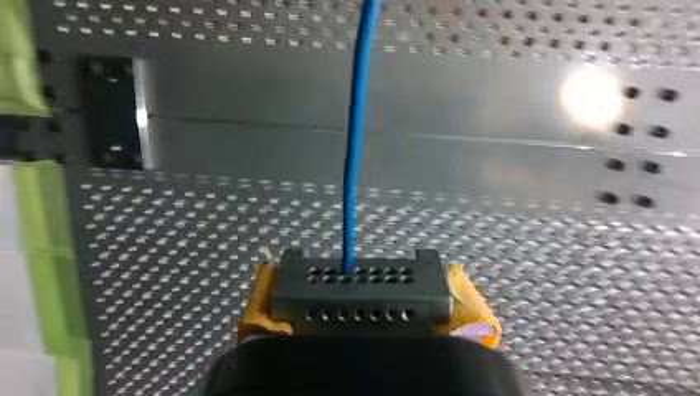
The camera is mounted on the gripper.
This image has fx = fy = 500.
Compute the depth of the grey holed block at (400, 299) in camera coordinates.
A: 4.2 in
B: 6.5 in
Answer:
A
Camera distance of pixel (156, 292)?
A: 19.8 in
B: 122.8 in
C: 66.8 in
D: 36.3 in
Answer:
A
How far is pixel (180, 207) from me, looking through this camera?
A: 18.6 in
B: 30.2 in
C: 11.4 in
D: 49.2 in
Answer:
A
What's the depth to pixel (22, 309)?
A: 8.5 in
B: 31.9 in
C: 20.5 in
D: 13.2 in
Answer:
C
